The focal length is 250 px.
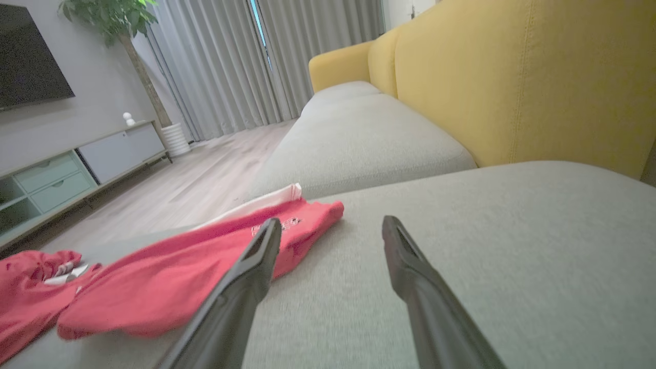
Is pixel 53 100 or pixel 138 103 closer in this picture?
pixel 53 100

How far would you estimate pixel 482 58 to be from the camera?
1.659 feet

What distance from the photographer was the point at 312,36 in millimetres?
3067

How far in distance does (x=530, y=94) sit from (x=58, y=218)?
10.194 feet

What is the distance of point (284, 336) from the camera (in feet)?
0.66

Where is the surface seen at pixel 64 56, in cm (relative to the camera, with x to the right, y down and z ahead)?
(-233.5, -132.3, 209.3)

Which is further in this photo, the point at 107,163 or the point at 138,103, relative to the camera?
the point at 138,103

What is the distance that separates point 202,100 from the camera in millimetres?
3460

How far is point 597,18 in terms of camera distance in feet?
1.18

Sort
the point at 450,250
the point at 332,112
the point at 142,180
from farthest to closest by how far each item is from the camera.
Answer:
the point at 142,180
the point at 332,112
the point at 450,250

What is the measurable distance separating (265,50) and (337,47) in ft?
3.00

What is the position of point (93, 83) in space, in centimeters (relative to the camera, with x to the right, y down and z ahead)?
(-226.5, -117.5, 232.9)

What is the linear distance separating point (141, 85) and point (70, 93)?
0.95 m

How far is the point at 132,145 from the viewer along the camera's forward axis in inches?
90.38

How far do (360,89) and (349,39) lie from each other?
1778 millimetres

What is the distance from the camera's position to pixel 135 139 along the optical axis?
91.67 inches

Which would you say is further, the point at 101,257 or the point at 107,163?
the point at 107,163

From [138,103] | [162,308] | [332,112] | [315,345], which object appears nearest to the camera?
[315,345]

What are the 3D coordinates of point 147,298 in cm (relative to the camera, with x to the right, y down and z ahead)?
(-16.6, 8.5, 22.8)

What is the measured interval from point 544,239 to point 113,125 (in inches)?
132.52

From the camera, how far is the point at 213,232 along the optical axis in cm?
31.6

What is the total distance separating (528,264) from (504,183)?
0.16m

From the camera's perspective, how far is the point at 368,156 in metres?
0.59
